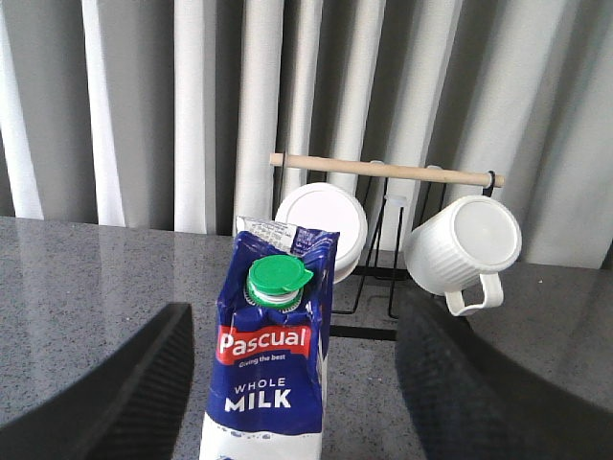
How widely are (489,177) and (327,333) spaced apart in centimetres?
31.4

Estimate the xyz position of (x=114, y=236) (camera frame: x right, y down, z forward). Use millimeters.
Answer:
(-264, 38, 647)

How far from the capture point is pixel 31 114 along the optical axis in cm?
60.2

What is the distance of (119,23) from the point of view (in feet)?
1.84

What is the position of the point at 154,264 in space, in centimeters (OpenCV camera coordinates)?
(-19.3, 7.0, 59.6)

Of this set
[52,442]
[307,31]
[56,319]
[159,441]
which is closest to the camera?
[52,442]

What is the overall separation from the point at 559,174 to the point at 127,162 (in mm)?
601

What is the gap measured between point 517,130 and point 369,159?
19.5cm

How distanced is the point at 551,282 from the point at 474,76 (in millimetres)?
298

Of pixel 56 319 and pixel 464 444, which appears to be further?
pixel 56 319

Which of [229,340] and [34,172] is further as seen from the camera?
[34,172]

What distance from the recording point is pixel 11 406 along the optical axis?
0.38 metres

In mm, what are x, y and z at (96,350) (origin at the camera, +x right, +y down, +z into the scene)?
(-200, 134, 450)

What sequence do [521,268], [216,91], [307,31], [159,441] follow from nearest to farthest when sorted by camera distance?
[159,441] → [307,31] → [216,91] → [521,268]

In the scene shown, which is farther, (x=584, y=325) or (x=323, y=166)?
(x=584, y=325)

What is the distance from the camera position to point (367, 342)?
0.50 meters

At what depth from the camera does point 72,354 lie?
0.44 m

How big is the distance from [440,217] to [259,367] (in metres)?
0.27

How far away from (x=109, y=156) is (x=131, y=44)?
5.83 inches

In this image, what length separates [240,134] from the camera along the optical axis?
63.2 cm

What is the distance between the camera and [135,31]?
0.58 m

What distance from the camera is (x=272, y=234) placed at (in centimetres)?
28.1

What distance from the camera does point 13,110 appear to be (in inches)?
23.37
